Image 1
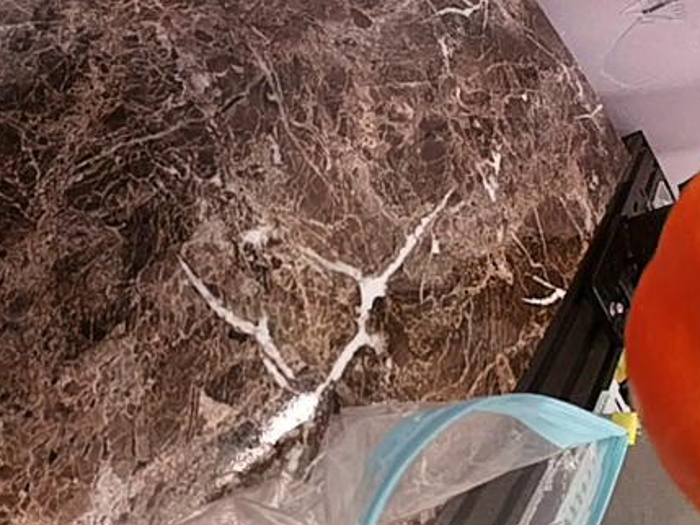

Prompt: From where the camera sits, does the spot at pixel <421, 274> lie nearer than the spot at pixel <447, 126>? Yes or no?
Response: yes

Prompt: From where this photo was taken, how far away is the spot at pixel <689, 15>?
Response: 500 mm

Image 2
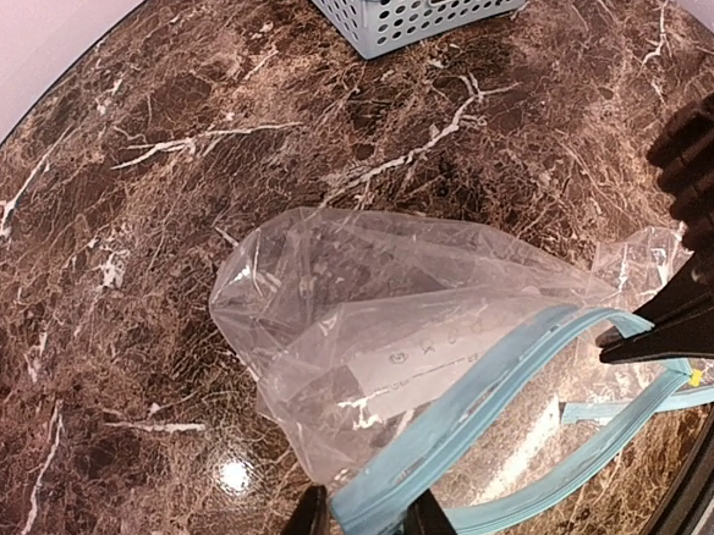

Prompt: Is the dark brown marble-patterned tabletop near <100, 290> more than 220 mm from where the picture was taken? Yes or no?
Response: yes

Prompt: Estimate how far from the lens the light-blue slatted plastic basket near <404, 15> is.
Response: 293 mm

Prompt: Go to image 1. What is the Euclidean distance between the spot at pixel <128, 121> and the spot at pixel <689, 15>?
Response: 585 mm

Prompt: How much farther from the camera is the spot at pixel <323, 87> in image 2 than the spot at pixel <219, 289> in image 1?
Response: 100 mm

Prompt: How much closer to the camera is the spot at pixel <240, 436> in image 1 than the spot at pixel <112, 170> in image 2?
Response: 97 mm

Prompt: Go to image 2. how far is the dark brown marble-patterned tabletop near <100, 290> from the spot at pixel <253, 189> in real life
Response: 147 mm

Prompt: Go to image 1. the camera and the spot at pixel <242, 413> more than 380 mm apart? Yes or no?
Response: no

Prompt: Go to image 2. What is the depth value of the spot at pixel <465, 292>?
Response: 268 mm

